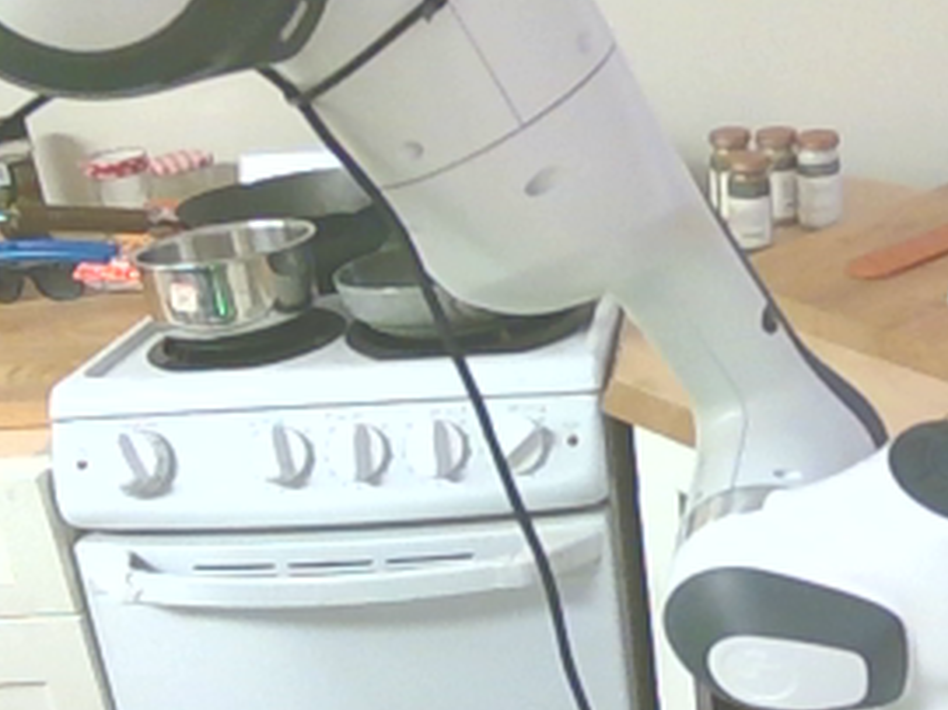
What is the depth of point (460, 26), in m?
0.450
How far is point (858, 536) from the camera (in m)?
0.573
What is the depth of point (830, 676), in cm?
58.3
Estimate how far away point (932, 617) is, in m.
0.576
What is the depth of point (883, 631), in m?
0.572
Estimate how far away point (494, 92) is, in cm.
46.0
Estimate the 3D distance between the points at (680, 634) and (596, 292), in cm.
17.2
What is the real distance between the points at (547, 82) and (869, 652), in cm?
27.3
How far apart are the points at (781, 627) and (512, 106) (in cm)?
24.7
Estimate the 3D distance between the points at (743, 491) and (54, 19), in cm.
35.7
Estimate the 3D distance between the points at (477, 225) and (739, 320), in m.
0.188
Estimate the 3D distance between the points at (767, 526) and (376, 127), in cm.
24.2
